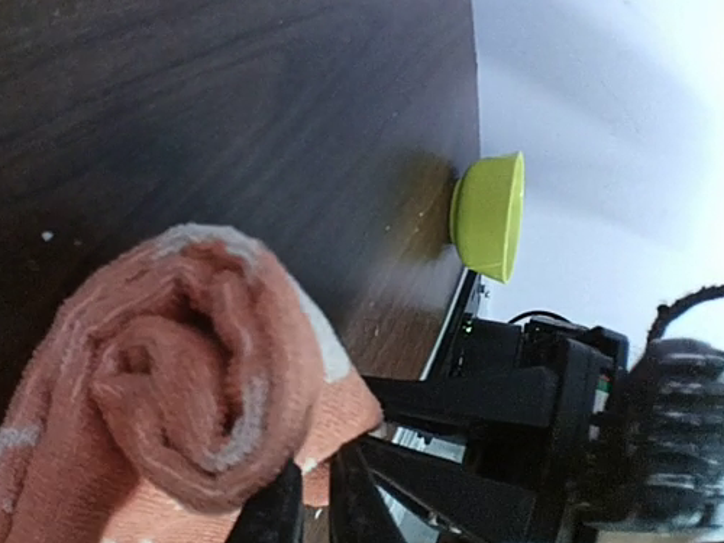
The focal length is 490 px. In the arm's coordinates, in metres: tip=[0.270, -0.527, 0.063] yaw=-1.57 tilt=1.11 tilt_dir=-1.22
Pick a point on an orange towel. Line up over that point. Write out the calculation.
Orange towel: at (191, 371)
Where the gripper would land: (317, 464)
Error right in the image ≈ -0.022 m
Error up in the image ≈ 0.028 m
Image right, in the arm's axes = (cos(yaw), sin(yaw)) = (cos(-1.57), sin(-1.57)) = (0.001, -1.000)
Image up, in the arm's axes = (-sin(yaw), cos(yaw)) = (1.000, 0.001)
Move = error right × image right + error up × image up = -0.022 × (0.001, -1.000) + 0.028 × (1.000, 0.001) = (0.028, 0.022) m
Goal = tip + move = (0.270, -0.527) + (0.028, 0.022) = (0.298, -0.505) m
Distance to move = √(0.028² + 0.022²) = 0.036 m
Already lined up (within 0.02 m)? 0.036 ≥ 0.02, so no
